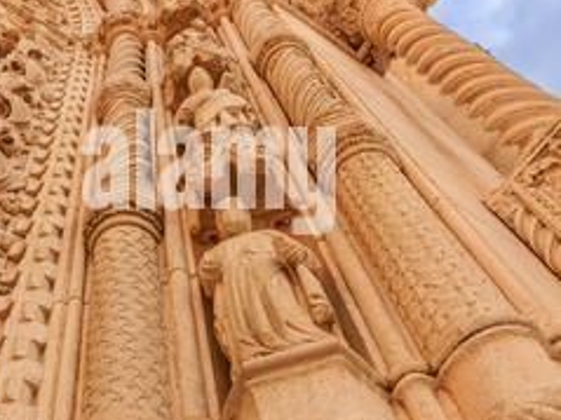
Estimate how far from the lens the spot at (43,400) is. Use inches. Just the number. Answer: 93.6
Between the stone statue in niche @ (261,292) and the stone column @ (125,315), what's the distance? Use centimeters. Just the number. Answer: 52.7
